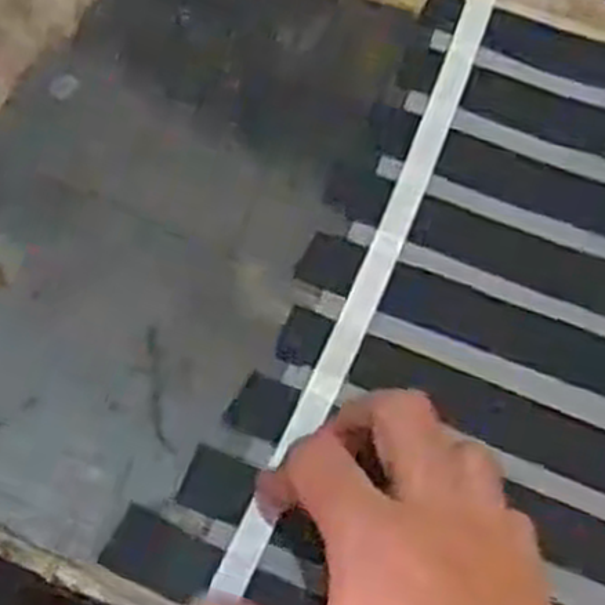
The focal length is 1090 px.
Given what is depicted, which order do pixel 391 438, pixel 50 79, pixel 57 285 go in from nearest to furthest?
1. pixel 391 438
2. pixel 57 285
3. pixel 50 79

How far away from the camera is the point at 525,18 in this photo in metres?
0.534

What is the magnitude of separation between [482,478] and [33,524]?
0.159 meters

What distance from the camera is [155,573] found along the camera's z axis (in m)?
0.388

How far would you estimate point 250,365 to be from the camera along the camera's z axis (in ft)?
1.422

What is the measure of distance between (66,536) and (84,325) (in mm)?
86

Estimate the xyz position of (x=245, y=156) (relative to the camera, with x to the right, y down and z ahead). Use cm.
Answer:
(-2.5, -6.2, 47.1)

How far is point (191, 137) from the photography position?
469 mm

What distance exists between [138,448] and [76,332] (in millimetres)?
54

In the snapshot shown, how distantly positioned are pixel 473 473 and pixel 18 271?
0.193 metres

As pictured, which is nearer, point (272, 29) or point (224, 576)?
point (224, 576)

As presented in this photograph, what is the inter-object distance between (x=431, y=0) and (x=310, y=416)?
0.713 ft

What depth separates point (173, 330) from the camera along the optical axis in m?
0.431

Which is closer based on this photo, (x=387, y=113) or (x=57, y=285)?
(x=57, y=285)

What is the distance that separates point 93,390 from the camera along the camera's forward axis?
1.356 feet

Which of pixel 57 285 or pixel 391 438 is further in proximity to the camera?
pixel 57 285

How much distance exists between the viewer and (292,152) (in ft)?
1.570

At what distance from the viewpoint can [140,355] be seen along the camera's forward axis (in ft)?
1.388

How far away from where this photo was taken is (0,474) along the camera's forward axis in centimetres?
39.2

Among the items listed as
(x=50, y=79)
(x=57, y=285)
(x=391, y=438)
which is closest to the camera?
(x=391, y=438)

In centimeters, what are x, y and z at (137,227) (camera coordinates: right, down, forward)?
(-6.8, -3.1, 44.4)

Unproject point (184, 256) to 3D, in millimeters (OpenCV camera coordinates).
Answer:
(-49, -19, 445)

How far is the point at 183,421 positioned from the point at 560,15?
269mm
